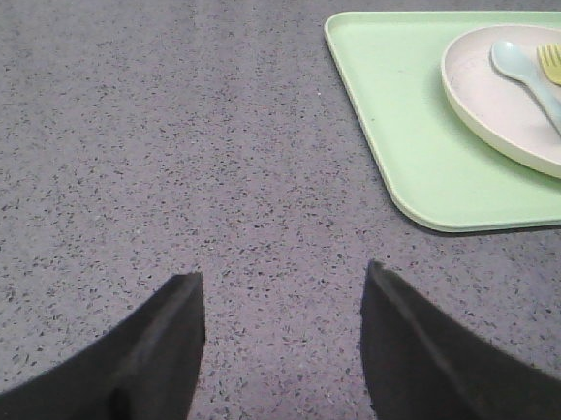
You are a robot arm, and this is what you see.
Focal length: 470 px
1. Quick one: depth of the spot at (172,385)? Answer in a sentence.
In this image, the depth of the spot at (172,385) is roughly 0.094m.
2. Which has the lower depth value, the spot at (31,17) or the spot at (476,357)? Answer in a sentence.
Comparing how far the spot at (31,17) and the spot at (476,357) are from the camera, the nearer is the spot at (476,357).
3. Compute the depth of the spot at (551,394) in camera coordinates. Answer in a sentence.
In this image, the depth of the spot at (551,394) is roughly 0.068m.
4. Tell me how far it is between the spot at (31,17) and the spot at (551,394). Answer in a sentence.
The direct distance between the spot at (31,17) and the spot at (551,394) works out to 0.488m.
5. I'm wondering how far the spot at (521,173) is from the spot at (71,279). Answer in a sentence.
Between the spot at (71,279) and the spot at (521,173), the distance is 0.300m.
6. I'm wondering how far the spot at (416,338) is from the spot at (476,357). Answer in a sentence.
The actual distance between the spot at (476,357) and the spot at (416,338) is close to 0.011m.
